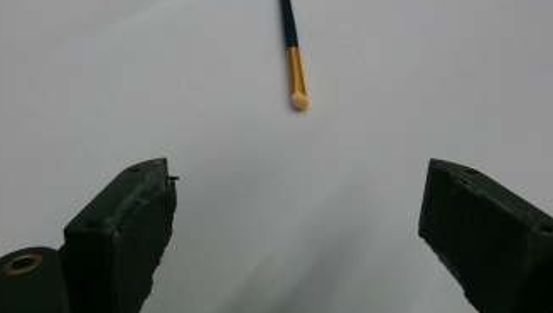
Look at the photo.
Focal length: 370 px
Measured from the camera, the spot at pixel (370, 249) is 15.7 centimeters away.
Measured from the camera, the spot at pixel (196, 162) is 17.1 centimeters away.
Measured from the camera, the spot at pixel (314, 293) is 14.4 centimeters away.
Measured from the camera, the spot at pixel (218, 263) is 14.5 centimeters away.
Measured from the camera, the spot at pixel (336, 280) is 14.8 centimeters away.
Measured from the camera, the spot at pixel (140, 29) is 21.9 centimeters away.
